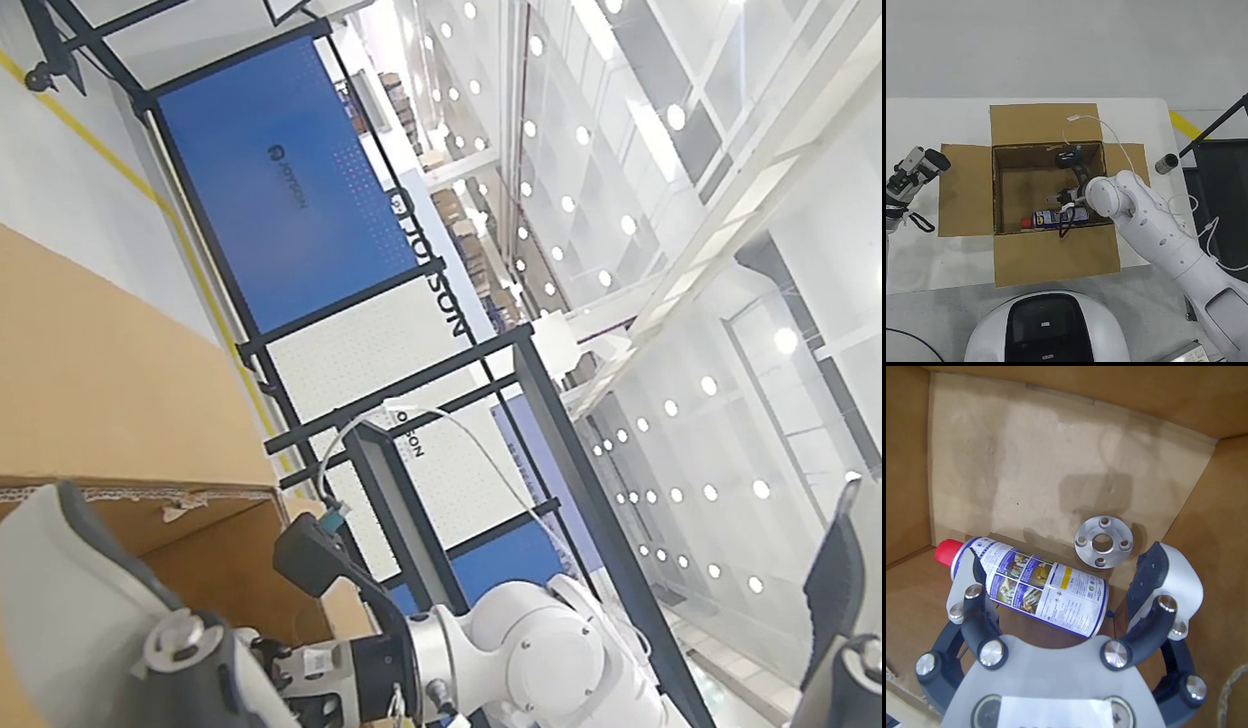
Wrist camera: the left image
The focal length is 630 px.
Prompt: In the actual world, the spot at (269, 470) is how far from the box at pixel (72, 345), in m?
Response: Around 0.21 meters.

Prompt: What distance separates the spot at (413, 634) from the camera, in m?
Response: Around 0.40 meters.

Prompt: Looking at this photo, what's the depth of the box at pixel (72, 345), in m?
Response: Around 0.32 meters.

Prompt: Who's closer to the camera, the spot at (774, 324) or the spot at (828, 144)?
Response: The spot at (828, 144).

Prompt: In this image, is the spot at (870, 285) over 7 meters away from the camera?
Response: No.

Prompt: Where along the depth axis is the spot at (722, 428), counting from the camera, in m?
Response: Around 6.22 meters.

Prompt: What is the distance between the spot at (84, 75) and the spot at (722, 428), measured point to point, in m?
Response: Around 5.79 meters.

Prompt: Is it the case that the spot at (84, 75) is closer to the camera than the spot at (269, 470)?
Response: No.

